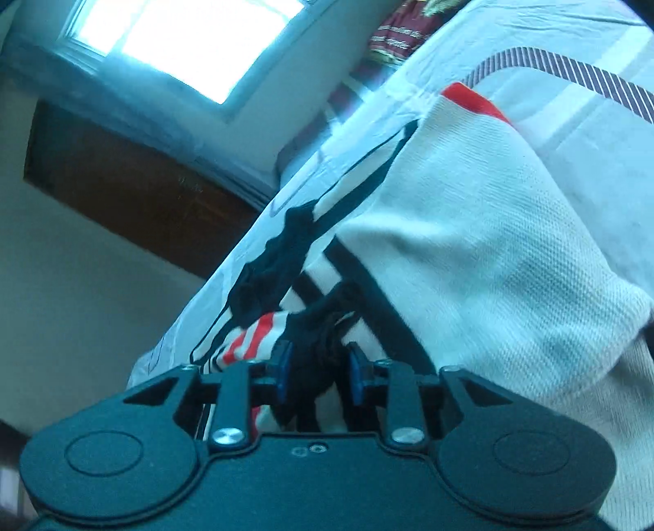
Seen from the camera, pixel 414,192 lies at a depth of 17 centimetres.
Along the camera's viewing axis, pixel 517,92 is 14 centimetres out.
Comparing pixel 157,286 and pixel 398,196, the more distant object is pixel 157,286.
Looking at pixel 312,224 and pixel 126,327, the camera sits closer to pixel 312,224.
